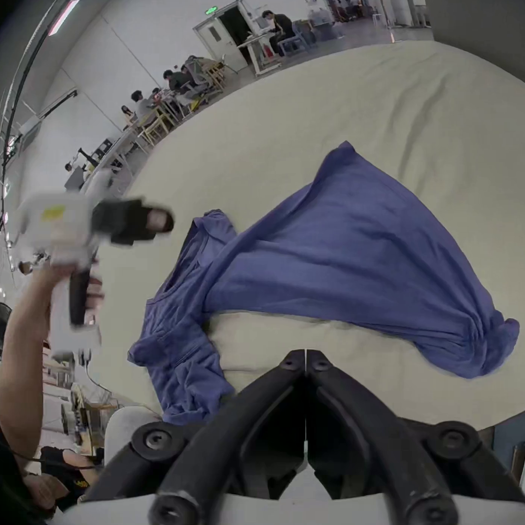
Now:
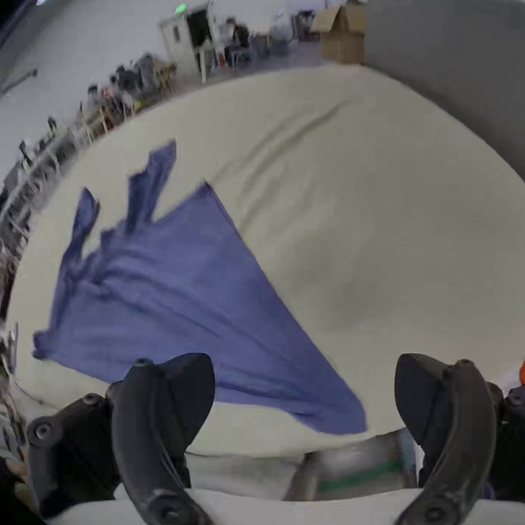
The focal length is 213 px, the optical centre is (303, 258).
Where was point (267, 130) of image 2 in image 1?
[388, 101]
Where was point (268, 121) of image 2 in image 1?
[383, 93]
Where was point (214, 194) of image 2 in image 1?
[365, 162]
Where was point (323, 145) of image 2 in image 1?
[455, 118]
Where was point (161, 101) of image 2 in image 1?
[217, 96]
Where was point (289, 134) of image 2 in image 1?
[415, 106]
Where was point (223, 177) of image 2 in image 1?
[366, 145]
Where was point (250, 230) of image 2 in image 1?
[426, 199]
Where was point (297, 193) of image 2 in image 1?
[457, 164]
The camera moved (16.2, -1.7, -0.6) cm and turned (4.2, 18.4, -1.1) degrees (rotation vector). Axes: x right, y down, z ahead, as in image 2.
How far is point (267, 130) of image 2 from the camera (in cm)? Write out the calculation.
Same point in image 1: (388, 101)
Lens distortion: too large to triangulate
Depth by eye ≈ 47.8 cm
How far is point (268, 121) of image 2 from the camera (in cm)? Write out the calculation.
Same point in image 1: (383, 93)
Lens distortion: too large to triangulate
Depth by eye ≈ 50.8 cm
